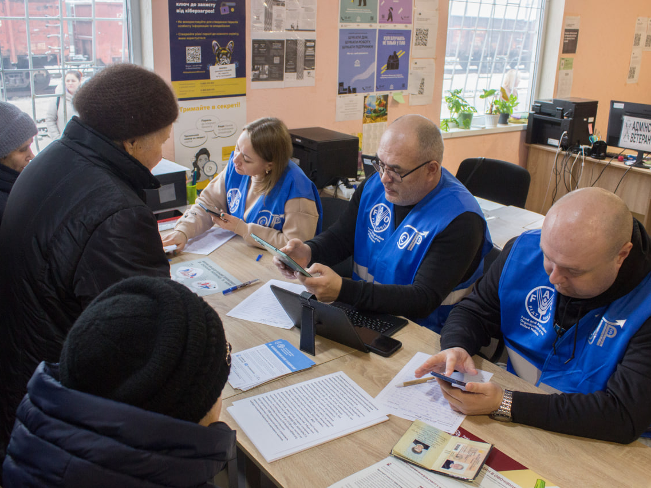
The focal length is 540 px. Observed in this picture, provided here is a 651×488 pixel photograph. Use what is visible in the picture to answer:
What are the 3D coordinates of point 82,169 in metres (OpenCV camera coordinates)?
(-0.59, -0.18, 1.34)

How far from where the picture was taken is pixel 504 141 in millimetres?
5304

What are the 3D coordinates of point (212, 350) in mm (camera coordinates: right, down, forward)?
(-171, 162, 829)

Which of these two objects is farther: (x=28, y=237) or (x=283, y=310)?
(x=283, y=310)

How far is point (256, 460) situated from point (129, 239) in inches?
23.7

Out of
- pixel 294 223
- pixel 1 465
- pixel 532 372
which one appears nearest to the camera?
pixel 1 465

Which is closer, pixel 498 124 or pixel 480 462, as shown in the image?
pixel 480 462

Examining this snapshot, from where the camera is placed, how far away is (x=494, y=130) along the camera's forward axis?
16.9ft

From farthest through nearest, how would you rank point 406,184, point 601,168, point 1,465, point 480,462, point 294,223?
point 601,168 > point 294,223 > point 406,184 > point 1,465 > point 480,462

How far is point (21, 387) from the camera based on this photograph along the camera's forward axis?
1.43m

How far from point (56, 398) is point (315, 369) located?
932 millimetres

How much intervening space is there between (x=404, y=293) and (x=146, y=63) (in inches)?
86.6

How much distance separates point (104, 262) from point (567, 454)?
1.20 m

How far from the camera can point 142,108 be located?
1.41m

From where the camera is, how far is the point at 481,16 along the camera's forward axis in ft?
16.3

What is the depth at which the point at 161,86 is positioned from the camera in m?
1.45

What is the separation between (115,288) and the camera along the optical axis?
0.85 meters

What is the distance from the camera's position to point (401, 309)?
1.93m

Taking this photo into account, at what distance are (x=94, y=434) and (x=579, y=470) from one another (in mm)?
1079

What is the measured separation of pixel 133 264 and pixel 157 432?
0.66 m

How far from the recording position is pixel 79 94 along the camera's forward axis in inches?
55.0

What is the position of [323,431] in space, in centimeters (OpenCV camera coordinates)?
(0, 46, 134)

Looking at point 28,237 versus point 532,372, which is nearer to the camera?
point 28,237
